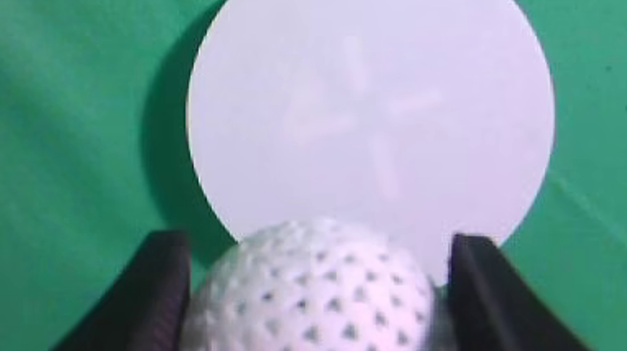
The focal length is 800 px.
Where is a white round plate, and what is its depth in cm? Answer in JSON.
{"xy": [370, 82], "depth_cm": 26.5}
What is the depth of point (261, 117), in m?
0.27
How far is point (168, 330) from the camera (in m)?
0.09
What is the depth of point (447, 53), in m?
0.26
